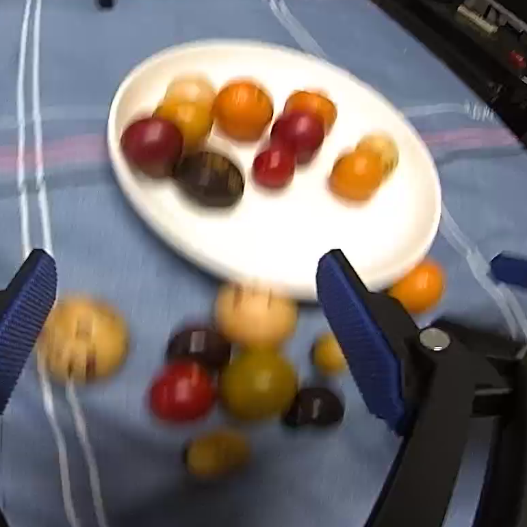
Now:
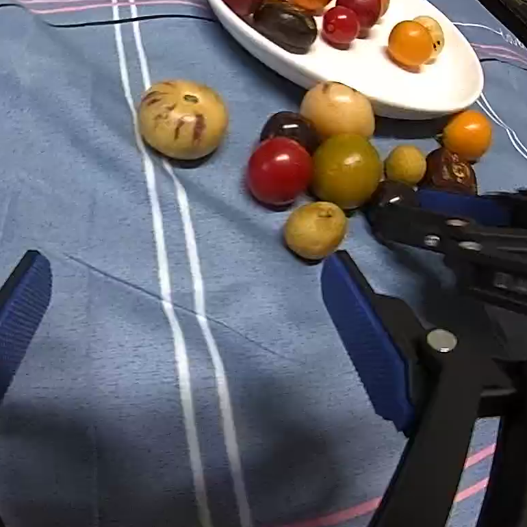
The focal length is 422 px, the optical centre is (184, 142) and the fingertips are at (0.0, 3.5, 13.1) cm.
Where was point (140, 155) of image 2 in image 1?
[39, 378]
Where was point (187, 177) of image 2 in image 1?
[89, 400]
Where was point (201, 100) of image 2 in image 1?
[95, 330]
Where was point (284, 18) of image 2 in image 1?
[203, 178]
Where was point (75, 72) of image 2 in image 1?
out of view
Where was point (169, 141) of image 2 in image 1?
[63, 374]
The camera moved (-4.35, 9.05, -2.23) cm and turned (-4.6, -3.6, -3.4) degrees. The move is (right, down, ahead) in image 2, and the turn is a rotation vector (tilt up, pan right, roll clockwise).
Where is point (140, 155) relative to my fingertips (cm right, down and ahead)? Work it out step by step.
Same point in image 1: (39, 378)
Lens distortion: too large to triangulate
Depth by eye ≈ 20.7 cm
Right of the camera = (x − centre x) × depth / focal length = (140 − 184) × 20.7 / 422 = -2.2 cm
Down from the camera = (y − centre y) × depth / focal length = (155 − 142) × 20.7 / 422 = 0.6 cm
Offset = (right, down, depth) − fingertips = (-2.2, 0.6, 20.7) − (0.0, 3.5, 13.1) = (-2.2, -2.9, 7.6) cm
If I closed now, would that point be between the fingertips? no
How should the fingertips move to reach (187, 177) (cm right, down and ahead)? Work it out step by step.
Same point in image 1: (89, 400)
Lens distortion: too large to triangulate
Depth by eye ≈ 20.6 cm
Right of the camera = (x − centre x) × depth / focal length = (187 − 184) × 20.6 / 422 = 0.1 cm
Down from the camera = (y − centre y) × depth / focal length = (177 − 142) × 20.6 / 422 = 1.7 cm
Offset = (right, down, depth) − fingertips = (0.1, 1.7, 20.6) − (0.0, 3.5, 13.1) = (0.1, -1.8, 7.5) cm
If I closed now, would that point be between the fingertips? no
